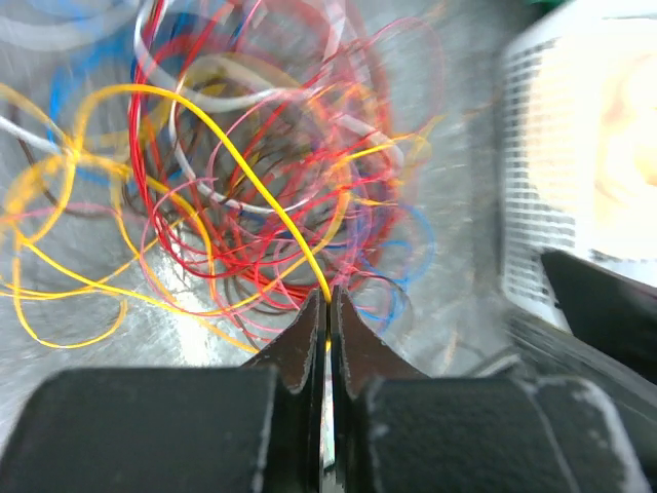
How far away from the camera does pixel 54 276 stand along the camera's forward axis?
219mm

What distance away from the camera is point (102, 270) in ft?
0.761

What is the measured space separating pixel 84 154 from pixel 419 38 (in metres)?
0.287

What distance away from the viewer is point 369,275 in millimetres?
348

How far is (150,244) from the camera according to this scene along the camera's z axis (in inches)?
9.65

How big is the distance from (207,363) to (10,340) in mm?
110

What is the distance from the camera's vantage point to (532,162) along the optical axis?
0.393 metres

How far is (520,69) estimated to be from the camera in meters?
0.390

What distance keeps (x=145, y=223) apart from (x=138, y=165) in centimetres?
3.5

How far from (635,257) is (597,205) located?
0.328ft

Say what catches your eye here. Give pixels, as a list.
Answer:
- yellow cable (257, 180)

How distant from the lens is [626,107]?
13.52 inches

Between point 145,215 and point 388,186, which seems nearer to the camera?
point 145,215

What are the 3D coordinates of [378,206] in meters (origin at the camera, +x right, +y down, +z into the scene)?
(0.038, -0.035, 0.347)

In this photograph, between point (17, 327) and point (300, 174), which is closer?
point (17, 327)

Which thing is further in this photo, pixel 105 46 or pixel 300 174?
pixel 300 174

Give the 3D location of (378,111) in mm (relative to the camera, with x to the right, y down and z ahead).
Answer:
(37, -114, 336)

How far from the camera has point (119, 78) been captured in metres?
0.225
